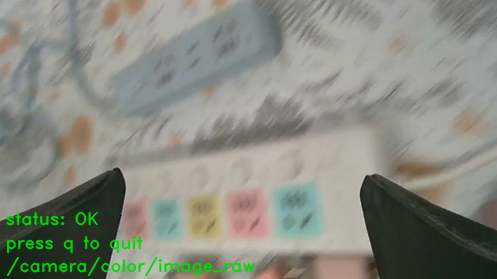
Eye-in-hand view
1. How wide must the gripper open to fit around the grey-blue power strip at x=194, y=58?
It's about 4.9 cm across.
